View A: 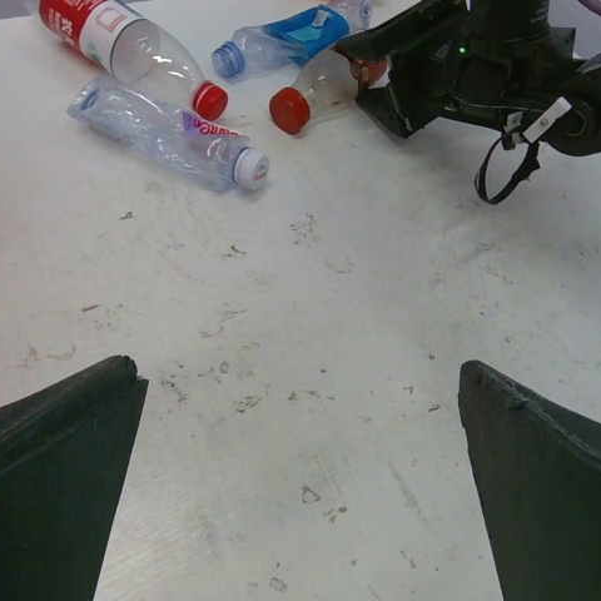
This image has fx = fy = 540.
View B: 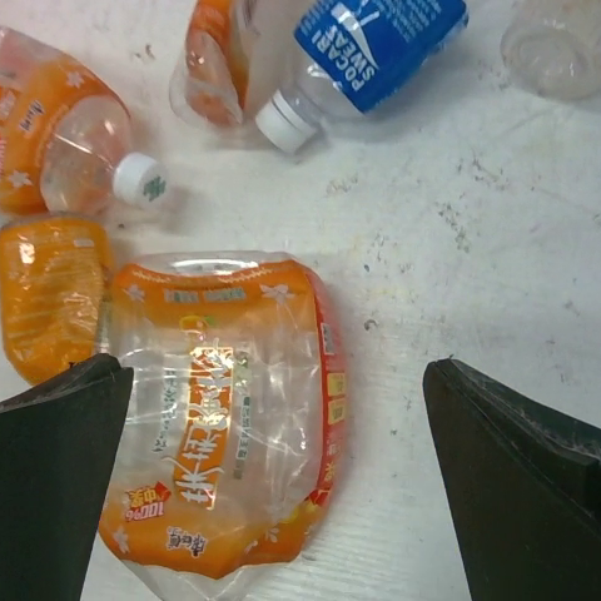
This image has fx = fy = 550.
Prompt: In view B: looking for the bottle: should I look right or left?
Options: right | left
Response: left

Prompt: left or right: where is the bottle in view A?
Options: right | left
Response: left

